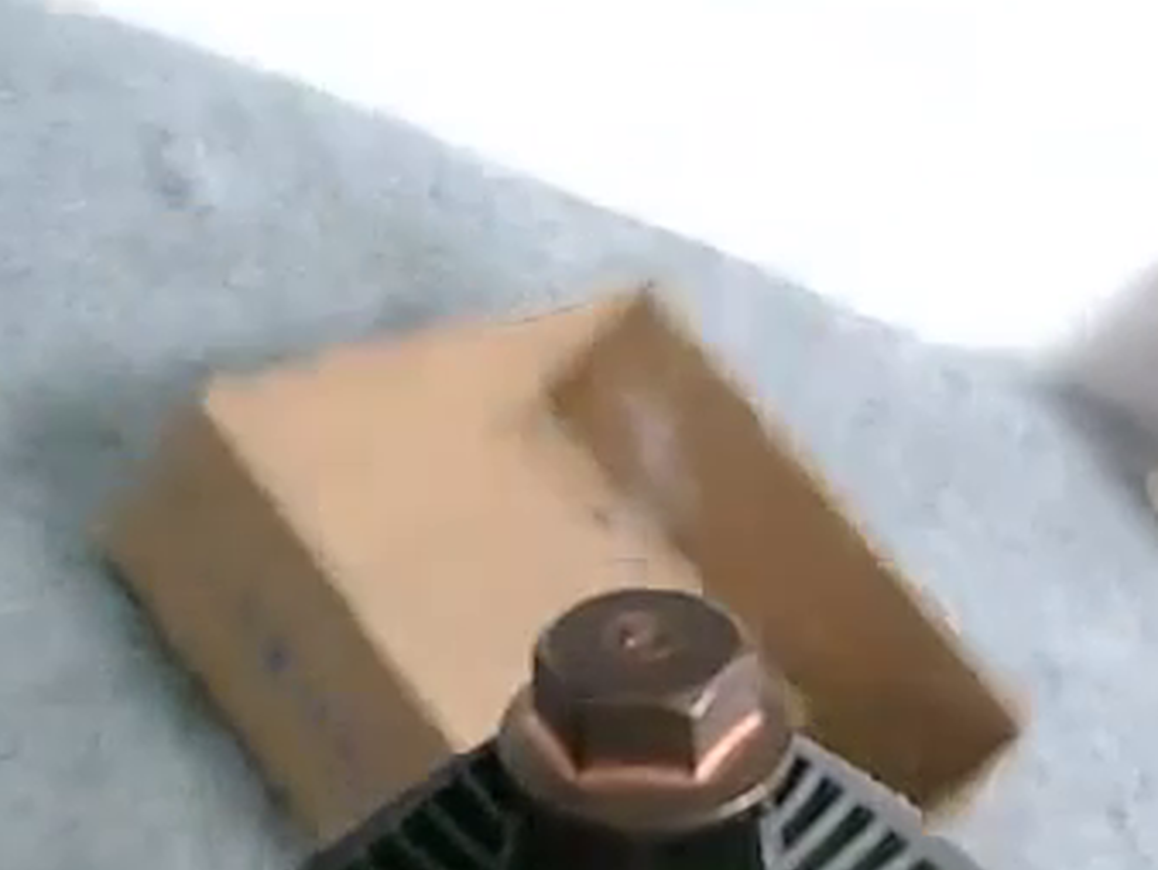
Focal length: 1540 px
(1) Determine the physical width of the copper bolt.
[1] 2cm
[2] 4cm
[3] 9cm
[4] 18cm
Solution: [1]
(2) What's the depth to the copper bolt?
[1] 6cm
[2] 11cm
[3] 19cm
[4] 4cm
Solution: [2]
